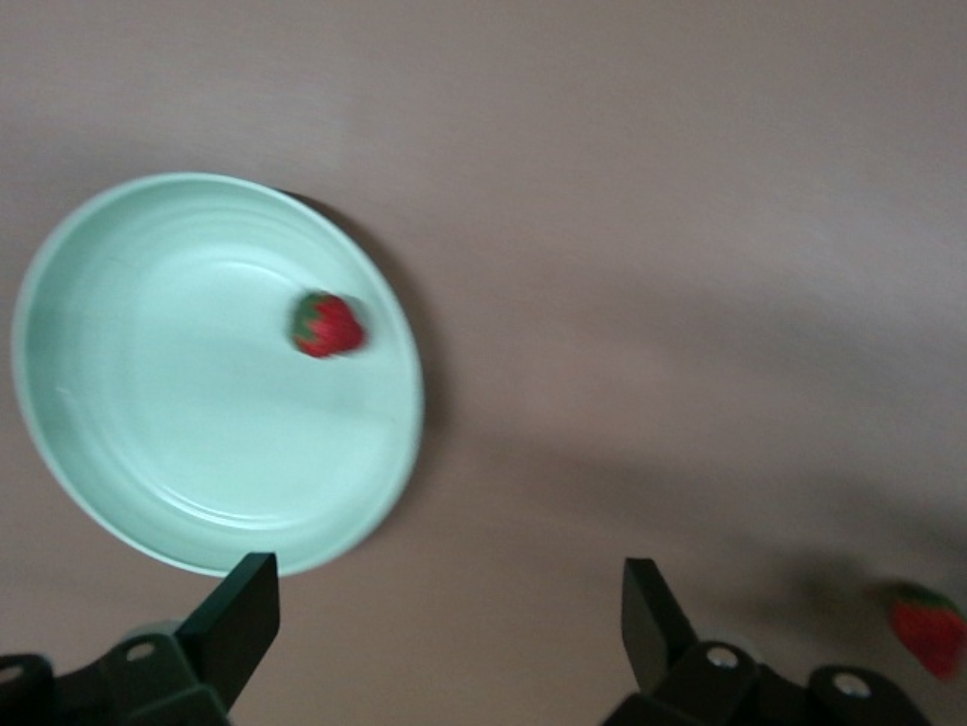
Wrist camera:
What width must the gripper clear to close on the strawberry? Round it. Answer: Best guess: 3 cm.
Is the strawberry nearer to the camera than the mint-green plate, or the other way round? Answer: The strawberry sits closer.
